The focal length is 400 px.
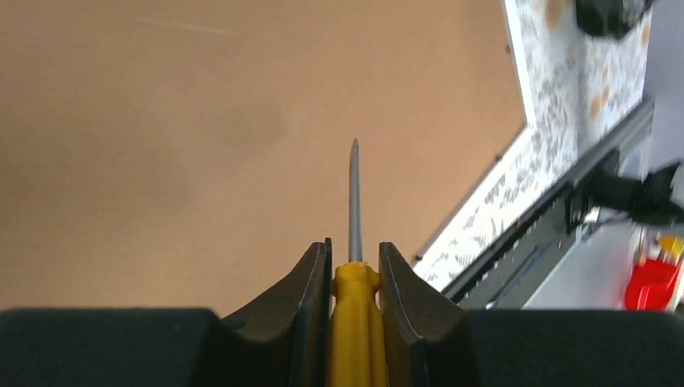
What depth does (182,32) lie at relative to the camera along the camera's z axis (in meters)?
0.195

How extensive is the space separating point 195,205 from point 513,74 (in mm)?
328

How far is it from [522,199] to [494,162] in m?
0.126

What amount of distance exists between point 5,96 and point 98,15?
0.160 ft

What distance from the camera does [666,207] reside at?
1.741ft

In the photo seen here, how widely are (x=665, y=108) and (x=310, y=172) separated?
88.2 centimetres

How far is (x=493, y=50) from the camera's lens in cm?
36.0

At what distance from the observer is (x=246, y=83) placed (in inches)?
8.67

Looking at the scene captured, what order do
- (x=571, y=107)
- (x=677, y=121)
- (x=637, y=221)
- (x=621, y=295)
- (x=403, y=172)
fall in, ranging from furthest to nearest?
(x=621, y=295)
(x=677, y=121)
(x=637, y=221)
(x=571, y=107)
(x=403, y=172)

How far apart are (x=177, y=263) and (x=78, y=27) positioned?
0.119 metres

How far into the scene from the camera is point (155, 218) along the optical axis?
0.677 ft

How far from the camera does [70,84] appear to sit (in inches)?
6.80

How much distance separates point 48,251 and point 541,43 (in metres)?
0.493

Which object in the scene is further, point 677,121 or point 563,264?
point 677,121

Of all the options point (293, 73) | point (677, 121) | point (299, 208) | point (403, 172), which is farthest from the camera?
point (677, 121)

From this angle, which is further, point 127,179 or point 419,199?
point 419,199

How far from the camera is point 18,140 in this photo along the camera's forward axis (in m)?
0.167

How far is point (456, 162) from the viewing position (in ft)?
1.187

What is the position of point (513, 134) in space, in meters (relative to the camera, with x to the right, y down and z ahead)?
(0.184, -0.064, 0.419)

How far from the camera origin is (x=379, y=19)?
10.56 inches

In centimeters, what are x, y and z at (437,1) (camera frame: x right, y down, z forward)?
(7.3, -14.7, 30.1)

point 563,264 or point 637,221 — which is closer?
point 637,221

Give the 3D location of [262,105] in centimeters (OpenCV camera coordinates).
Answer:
(-4.5, -5.0, 22.9)
